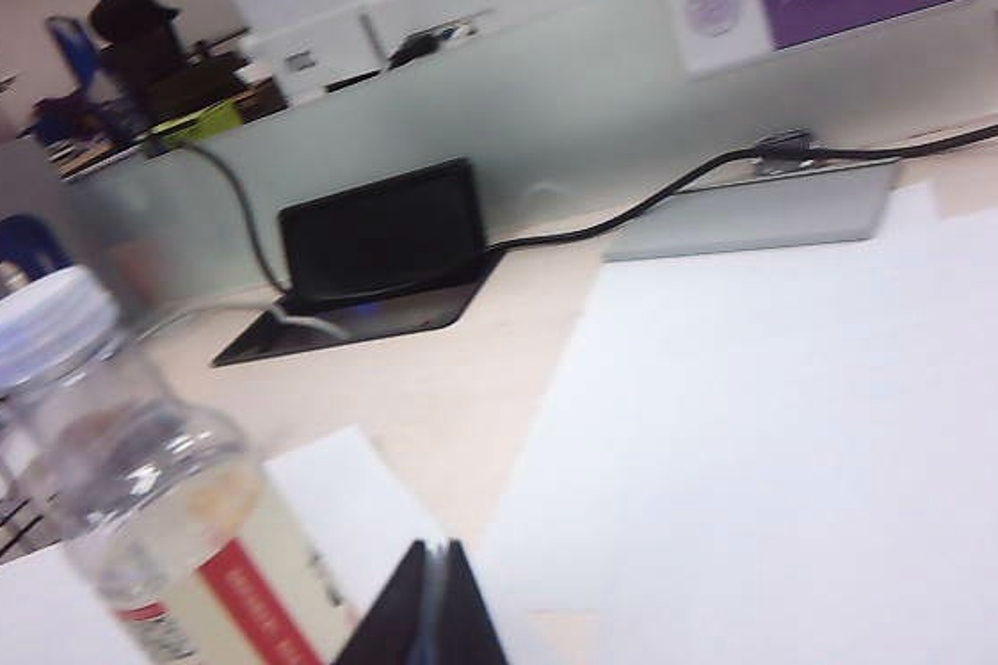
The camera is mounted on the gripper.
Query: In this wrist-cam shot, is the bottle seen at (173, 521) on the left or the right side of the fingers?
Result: left
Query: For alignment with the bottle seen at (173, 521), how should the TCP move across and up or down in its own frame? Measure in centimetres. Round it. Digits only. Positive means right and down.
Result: (-10, 13)
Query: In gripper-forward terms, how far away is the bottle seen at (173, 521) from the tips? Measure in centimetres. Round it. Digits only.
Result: 10
